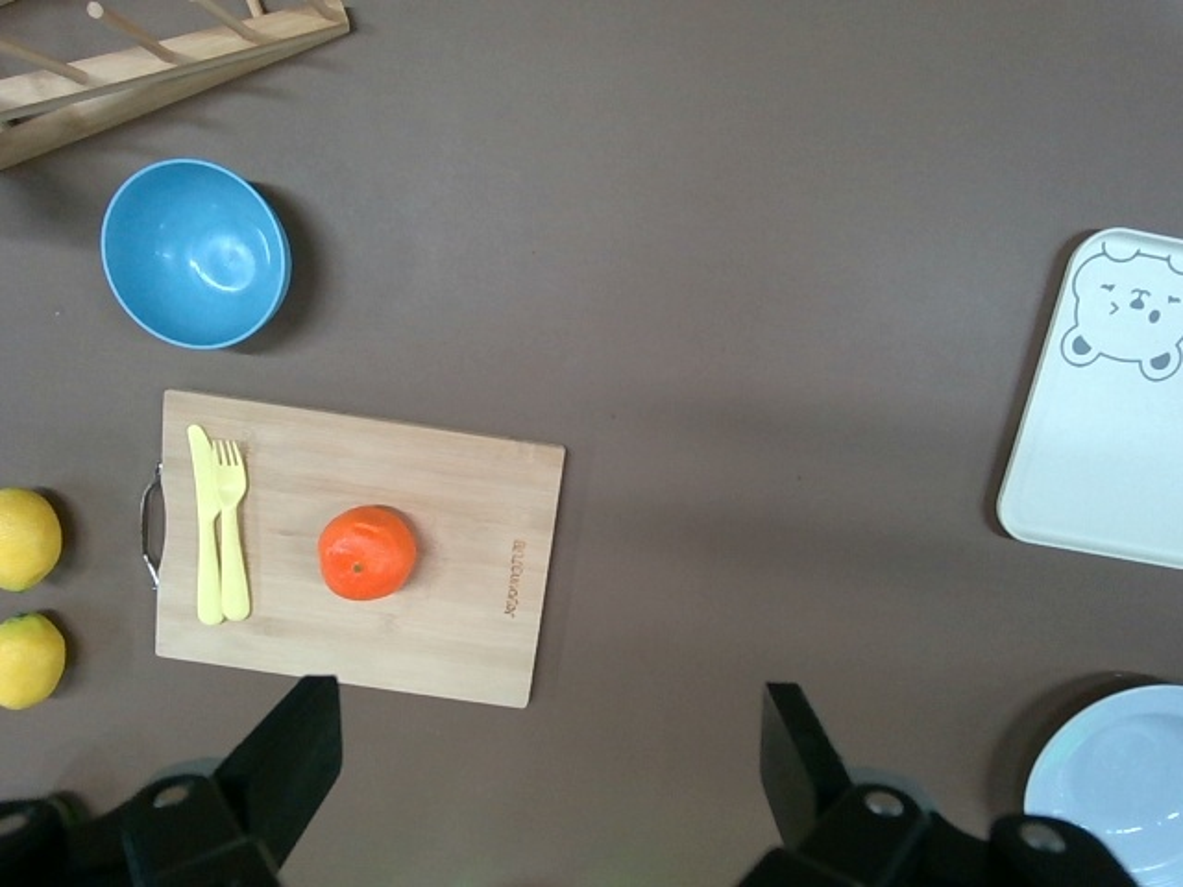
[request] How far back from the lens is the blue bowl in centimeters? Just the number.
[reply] 55.3
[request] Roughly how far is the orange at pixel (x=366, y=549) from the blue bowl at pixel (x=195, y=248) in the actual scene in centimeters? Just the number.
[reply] 27.0
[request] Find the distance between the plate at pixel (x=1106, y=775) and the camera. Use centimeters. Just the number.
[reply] 66.2
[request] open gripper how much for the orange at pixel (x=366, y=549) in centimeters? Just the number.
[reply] 7.4
